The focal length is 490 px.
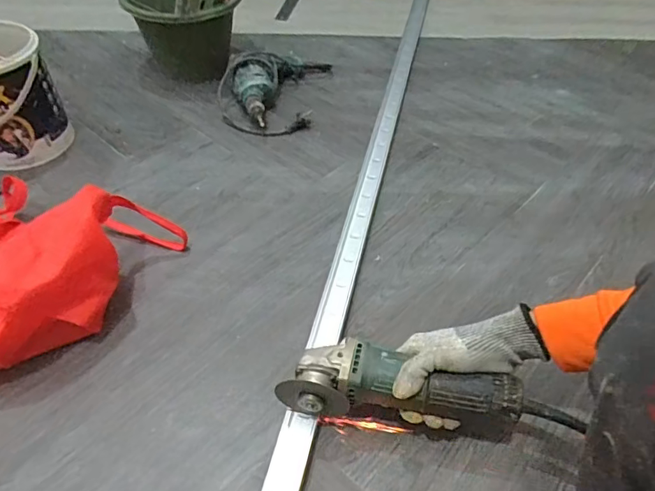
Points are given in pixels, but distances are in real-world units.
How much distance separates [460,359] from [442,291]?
248 mm

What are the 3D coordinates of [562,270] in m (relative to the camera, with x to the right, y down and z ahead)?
(0.377, 0.041, 0.784)

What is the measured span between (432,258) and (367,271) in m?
0.12

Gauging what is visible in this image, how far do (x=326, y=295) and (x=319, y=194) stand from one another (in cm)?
25.2

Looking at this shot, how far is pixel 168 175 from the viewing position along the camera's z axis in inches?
35.13

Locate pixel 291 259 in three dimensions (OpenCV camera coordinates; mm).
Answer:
(-58, 24, 770)

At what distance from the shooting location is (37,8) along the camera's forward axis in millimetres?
1307

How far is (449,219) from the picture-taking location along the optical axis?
33.45 inches

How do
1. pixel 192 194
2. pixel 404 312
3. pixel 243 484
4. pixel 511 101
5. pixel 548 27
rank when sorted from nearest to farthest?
1. pixel 243 484
2. pixel 404 312
3. pixel 192 194
4. pixel 511 101
5. pixel 548 27

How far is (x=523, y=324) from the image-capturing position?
0.52 metres

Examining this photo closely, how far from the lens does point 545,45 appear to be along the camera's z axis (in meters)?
1.32

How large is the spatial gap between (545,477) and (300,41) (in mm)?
1123

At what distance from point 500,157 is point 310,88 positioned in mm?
455

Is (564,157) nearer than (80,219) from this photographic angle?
No

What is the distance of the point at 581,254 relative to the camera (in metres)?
0.82

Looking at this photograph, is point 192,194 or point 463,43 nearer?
point 192,194

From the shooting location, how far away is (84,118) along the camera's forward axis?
3.260ft

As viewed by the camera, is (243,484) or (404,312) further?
(404,312)

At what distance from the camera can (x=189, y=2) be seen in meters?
0.94

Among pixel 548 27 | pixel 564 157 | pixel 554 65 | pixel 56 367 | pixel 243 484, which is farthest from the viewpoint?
pixel 548 27

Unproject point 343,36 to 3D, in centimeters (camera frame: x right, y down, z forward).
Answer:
(4.2, -55.8, 132.8)

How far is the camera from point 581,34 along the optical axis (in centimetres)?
134.5

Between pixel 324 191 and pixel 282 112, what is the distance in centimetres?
26.0
